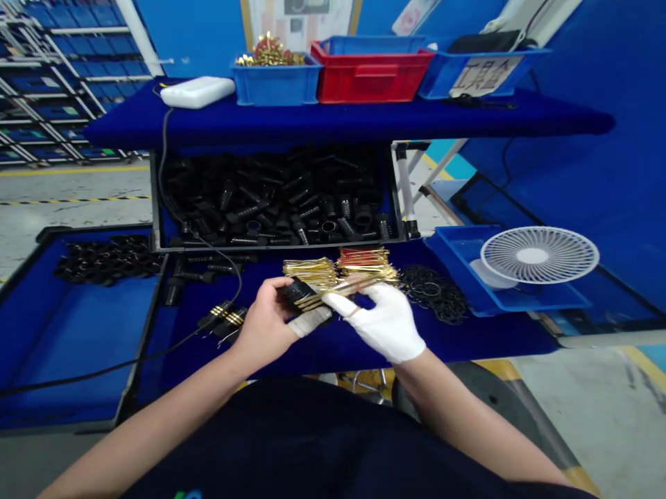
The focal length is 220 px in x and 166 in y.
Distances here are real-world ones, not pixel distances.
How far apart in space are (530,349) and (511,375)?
127.9 cm

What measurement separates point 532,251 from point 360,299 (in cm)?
44.3

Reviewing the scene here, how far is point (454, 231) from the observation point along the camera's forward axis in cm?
65.5

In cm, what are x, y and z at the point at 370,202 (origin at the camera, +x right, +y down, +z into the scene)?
(9.4, -16.8, 62.0)

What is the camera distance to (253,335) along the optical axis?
236 mm

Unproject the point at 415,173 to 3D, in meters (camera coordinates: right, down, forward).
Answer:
(0.948, -1.209, 2.858)

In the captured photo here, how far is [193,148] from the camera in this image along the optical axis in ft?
1.60

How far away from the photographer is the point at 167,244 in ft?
1.53

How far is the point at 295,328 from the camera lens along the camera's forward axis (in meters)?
0.25

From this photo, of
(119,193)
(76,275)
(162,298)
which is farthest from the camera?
(119,193)

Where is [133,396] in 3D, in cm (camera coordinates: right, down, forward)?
(-37.7, 37.3, 34.4)

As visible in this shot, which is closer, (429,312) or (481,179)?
(429,312)

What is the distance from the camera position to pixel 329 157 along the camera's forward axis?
56.7 centimetres

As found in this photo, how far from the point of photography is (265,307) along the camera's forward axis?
0.829 feet

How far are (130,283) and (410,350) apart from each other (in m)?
0.84

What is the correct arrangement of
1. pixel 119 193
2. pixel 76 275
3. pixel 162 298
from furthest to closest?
pixel 119 193, pixel 76 275, pixel 162 298

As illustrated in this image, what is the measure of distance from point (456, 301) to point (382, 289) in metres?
0.40

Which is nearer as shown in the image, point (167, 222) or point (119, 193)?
point (167, 222)

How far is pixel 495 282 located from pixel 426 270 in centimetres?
15.7

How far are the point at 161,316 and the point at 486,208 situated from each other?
99.8 cm

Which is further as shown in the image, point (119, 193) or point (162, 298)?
point (119, 193)

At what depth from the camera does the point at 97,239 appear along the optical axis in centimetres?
59.4

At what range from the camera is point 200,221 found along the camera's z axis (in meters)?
0.51
